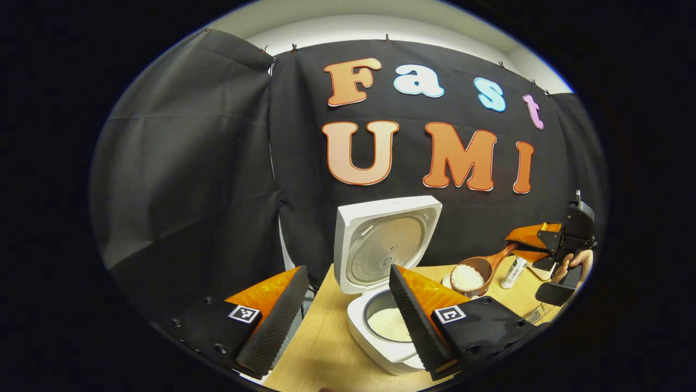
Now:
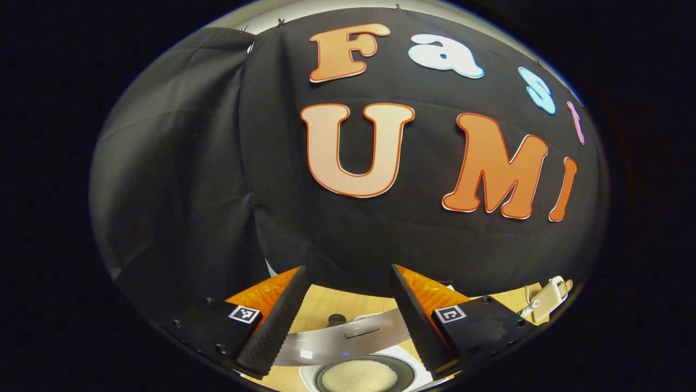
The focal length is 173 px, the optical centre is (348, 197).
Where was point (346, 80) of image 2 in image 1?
[354, 105]
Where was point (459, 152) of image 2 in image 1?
[429, 148]
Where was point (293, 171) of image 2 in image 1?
[315, 170]
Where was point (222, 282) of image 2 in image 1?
[249, 266]
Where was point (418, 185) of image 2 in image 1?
[405, 172]
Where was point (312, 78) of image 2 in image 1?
[330, 103]
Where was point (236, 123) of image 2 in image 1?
[266, 134]
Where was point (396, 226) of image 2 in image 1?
hidden
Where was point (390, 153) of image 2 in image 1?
[384, 153]
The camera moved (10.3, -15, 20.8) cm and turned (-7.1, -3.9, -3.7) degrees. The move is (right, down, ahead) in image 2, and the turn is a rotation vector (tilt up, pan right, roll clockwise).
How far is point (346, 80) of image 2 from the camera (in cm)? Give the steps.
Match in image 1: (354, 105)
Lens distortion: too large to triangulate
Depth by eye ≈ 40.2 cm
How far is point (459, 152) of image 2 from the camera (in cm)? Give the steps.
Match in image 1: (429, 148)
Lens distortion: too large to triangulate
Depth by eye ≈ 38.0 cm
